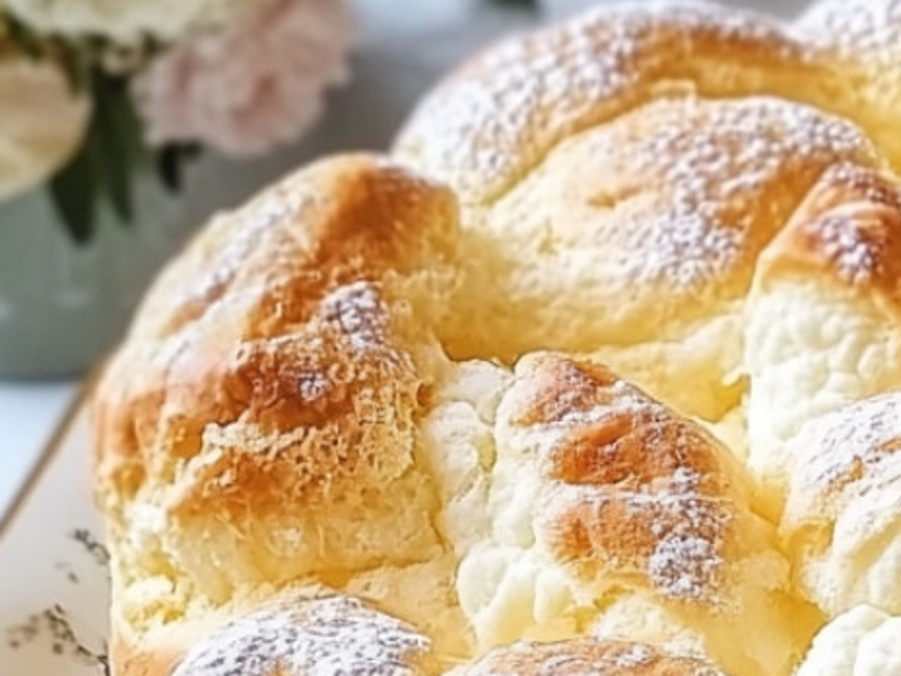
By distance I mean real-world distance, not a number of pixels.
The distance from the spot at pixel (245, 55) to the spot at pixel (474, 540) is 180 mm.
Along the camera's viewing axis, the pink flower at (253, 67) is 685 mm out.
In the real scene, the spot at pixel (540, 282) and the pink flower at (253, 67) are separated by 143 mm, point to point.
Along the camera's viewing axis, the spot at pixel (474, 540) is 538 mm out.
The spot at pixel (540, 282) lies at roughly 566 mm from the camera.
